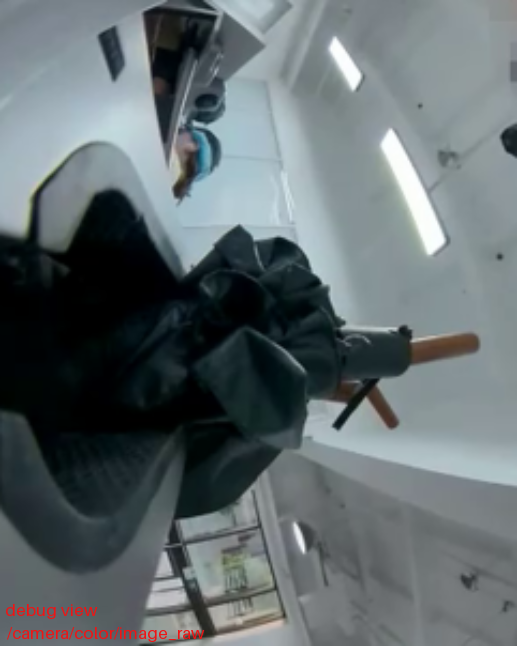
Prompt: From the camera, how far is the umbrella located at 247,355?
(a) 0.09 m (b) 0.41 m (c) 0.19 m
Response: (a)

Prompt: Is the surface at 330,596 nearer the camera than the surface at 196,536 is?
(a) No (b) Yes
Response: (b)

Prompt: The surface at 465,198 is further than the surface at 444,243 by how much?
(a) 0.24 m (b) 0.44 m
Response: (b)

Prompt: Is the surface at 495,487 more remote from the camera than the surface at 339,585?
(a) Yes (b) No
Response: (b)

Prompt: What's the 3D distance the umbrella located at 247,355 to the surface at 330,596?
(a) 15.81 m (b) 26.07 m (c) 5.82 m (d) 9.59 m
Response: (c)

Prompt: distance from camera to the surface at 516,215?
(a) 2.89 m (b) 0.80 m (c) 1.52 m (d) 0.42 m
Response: (c)

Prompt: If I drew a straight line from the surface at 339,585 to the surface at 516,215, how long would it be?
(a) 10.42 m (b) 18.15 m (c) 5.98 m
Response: (c)

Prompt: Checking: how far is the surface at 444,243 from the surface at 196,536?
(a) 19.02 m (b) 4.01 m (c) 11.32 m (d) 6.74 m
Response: (d)

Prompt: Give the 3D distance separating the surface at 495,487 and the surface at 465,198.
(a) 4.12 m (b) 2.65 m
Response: (b)

